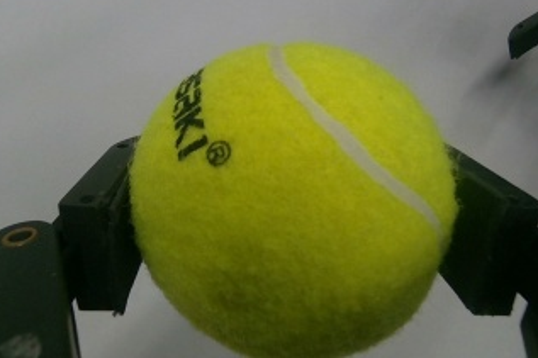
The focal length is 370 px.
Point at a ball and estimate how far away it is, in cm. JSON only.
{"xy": [292, 175], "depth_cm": 4.5}
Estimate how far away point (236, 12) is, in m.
0.259
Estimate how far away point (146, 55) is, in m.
0.232
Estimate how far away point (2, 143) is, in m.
0.193
